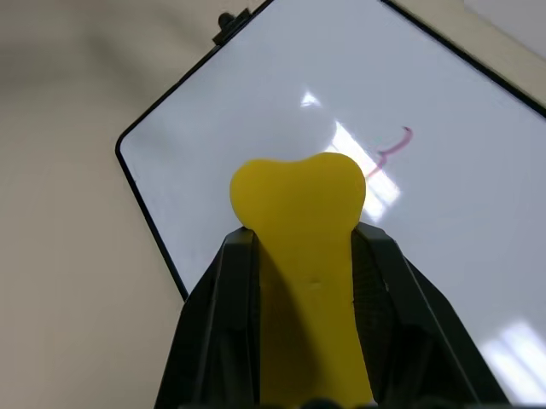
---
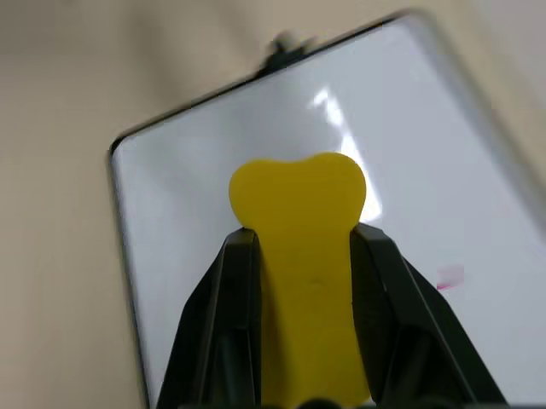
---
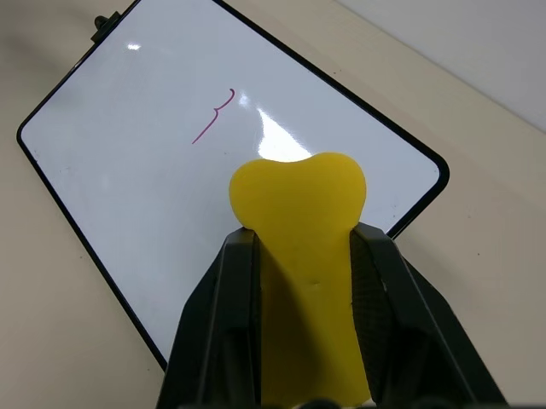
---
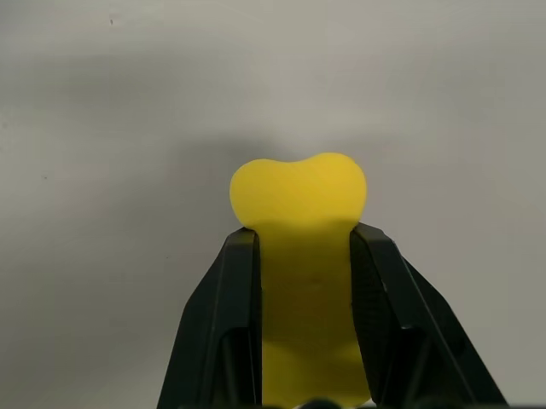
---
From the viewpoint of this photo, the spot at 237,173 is 9.0 centimeters away.
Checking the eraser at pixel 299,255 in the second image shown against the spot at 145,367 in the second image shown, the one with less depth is the eraser at pixel 299,255 in the second image shown.
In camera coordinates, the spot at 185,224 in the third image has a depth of 22.8 centimeters.
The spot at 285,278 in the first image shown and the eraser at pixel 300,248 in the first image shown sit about 0.9 centimeters from each other.
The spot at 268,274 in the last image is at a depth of 8.8 centimeters.
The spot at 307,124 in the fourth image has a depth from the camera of 15.2 centimeters.
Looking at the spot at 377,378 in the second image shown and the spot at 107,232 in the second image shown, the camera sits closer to the spot at 377,378 in the second image shown.
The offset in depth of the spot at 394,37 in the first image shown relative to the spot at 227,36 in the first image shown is -4.6 centimeters.
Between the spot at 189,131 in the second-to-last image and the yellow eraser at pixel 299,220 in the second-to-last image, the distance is 17.3 centimeters.
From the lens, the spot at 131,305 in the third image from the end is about 18.5 centimeters away.
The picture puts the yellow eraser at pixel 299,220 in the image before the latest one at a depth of 9.1 centimeters.
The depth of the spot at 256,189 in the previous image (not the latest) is 9.2 centimeters.
